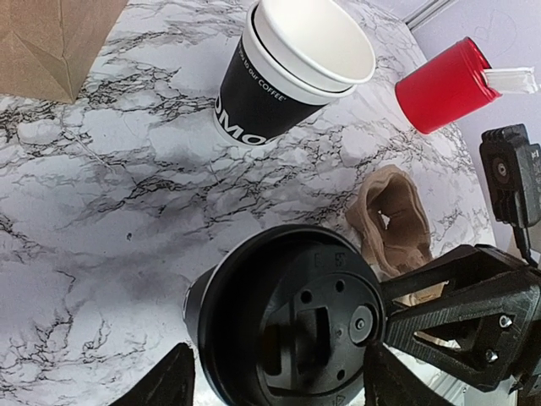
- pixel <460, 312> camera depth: 108 millimeters
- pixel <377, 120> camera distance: 365 millimeters
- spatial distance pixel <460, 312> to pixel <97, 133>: 263 millimeters
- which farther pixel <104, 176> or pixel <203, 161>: Pixel <203, 161>
